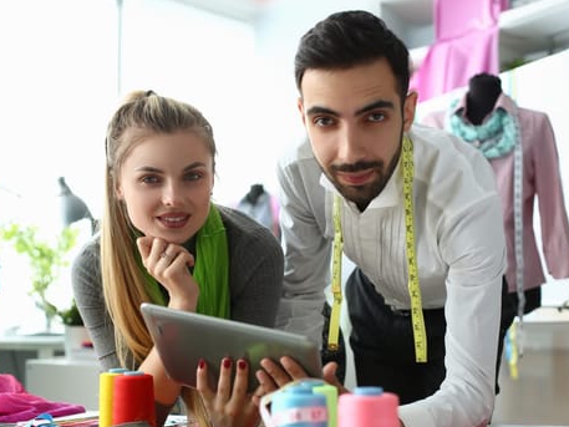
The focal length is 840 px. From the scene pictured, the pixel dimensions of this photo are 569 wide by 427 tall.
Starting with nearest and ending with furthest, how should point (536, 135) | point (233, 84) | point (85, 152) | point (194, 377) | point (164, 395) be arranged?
point (194, 377) < point (164, 395) < point (536, 135) < point (85, 152) < point (233, 84)

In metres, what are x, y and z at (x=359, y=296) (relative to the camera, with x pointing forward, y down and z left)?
(2.20, 0.22, -0.20)

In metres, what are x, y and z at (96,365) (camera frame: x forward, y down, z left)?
(3.33, 0.61, 0.75)

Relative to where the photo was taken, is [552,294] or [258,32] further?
[258,32]

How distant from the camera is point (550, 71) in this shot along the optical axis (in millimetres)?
3539

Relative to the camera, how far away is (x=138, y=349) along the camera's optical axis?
175cm

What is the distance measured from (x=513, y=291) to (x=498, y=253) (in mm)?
1501

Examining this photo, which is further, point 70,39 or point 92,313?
point 70,39

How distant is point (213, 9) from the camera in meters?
5.21

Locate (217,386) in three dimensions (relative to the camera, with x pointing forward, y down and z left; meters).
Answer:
(1.31, 0.27, 0.11)

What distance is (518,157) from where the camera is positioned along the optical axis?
3.12 metres

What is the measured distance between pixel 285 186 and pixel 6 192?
8.26 feet

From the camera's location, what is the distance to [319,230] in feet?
6.47

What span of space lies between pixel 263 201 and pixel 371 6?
48.5 inches

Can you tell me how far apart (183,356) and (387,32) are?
75 cm

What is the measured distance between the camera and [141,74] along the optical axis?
4.80 m

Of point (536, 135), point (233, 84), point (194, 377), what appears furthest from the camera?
point (233, 84)

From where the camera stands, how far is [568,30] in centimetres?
389

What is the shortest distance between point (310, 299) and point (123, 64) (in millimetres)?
3136

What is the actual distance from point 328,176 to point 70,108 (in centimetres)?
313

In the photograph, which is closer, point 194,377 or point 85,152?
point 194,377

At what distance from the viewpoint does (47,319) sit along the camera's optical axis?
4.15 m

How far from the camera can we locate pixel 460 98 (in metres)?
3.27
